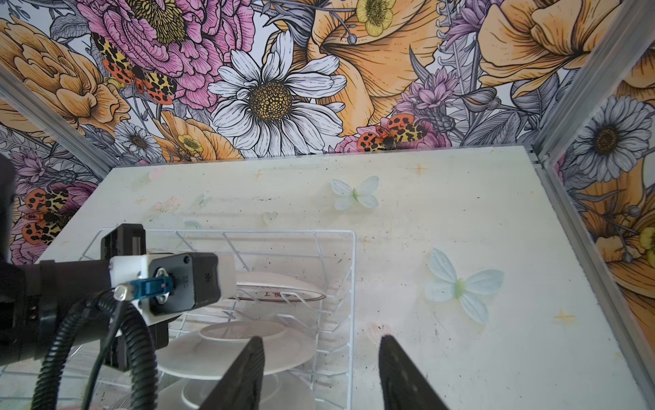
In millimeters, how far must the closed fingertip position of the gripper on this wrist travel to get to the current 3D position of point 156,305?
104

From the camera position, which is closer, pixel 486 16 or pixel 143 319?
pixel 143 319

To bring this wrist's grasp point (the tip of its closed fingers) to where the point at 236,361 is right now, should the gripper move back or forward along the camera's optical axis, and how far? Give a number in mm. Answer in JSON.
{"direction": "back", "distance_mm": 18}

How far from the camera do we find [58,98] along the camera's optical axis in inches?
22.91

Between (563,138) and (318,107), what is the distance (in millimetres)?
480

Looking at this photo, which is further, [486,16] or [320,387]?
[486,16]

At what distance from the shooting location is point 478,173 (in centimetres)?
44.8

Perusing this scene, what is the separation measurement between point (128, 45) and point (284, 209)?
0.430 meters

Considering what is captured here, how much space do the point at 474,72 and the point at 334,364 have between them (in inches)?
19.86

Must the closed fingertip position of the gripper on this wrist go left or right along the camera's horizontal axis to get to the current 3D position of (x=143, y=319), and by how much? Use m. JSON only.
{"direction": "left", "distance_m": 0.095}

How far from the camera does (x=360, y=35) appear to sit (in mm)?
383

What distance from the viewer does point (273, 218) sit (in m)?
0.488

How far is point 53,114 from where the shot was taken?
0.618 m

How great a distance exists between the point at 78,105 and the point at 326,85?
65.1 centimetres

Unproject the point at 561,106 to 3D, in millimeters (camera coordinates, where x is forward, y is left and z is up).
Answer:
(418, -439, 190)

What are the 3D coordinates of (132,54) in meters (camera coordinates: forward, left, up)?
(0.466, 0.384, 0.311)

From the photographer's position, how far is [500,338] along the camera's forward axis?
0.301 meters

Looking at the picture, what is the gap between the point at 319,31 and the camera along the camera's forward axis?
387 mm

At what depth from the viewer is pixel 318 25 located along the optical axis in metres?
0.382

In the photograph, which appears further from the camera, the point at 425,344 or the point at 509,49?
the point at 509,49

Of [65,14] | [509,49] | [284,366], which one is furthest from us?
[65,14]

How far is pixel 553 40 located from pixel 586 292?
1.159 feet

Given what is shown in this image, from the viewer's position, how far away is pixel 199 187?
1.937 ft

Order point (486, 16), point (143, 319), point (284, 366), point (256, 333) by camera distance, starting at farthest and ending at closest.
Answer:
point (486, 16)
point (256, 333)
point (284, 366)
point (143, 319)

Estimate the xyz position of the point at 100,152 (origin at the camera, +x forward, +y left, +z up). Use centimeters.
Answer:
(71.9, 69.3, 19.1)

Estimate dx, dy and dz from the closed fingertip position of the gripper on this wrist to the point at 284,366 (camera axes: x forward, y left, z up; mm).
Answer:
(121, 33, -81)

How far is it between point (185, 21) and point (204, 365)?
511 mm
